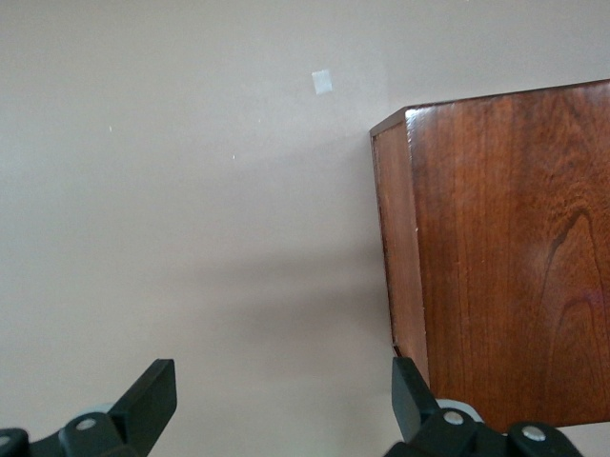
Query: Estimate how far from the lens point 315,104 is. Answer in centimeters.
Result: 52.9 cm
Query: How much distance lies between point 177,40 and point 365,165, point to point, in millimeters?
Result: 318 mm
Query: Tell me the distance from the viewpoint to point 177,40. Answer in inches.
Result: 20.2 in
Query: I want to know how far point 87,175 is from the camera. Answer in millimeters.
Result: 544 mm
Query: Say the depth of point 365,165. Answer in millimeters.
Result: 543 mm
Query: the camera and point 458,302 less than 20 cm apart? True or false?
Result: false
